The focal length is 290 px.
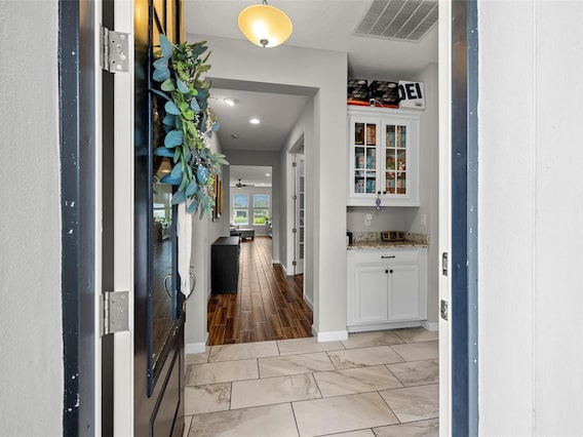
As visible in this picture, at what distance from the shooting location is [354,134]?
3.03 meters

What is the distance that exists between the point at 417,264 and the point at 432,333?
2.37 ft

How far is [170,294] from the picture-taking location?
1.28 metres

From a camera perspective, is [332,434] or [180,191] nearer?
[180,191]

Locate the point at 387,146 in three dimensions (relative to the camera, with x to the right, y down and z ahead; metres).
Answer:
(1.06, -0.79, 3.11)

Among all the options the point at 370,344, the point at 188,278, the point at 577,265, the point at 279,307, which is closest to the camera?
the point at 577,265

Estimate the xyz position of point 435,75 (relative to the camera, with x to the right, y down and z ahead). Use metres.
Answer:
(1.49, -1.48, 2.92)

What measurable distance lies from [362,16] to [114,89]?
2.21 metres

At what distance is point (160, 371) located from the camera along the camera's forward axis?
1091mm

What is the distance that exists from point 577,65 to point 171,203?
1331 mm

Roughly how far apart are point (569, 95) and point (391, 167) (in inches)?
101

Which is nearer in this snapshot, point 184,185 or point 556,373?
point 556,373

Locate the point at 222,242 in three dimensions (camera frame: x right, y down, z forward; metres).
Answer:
(-1.16, 0.40, 4.84)

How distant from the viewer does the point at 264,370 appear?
7.38 ft

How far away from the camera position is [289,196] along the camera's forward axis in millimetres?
5427

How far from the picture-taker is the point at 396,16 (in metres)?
2.25

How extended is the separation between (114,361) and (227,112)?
13.1 feet

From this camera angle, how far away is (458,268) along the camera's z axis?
74 centimetres

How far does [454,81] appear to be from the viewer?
0.76 meters

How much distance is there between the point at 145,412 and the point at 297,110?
12.7ft

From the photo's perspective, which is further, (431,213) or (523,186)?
(431,213)

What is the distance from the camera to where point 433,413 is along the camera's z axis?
173 cm

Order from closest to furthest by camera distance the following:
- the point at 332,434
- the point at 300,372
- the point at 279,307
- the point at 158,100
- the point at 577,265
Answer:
the point at 577,265 < the point at 158,100 < the point at 332,434 < the point at 300,372 < the point at 279,307
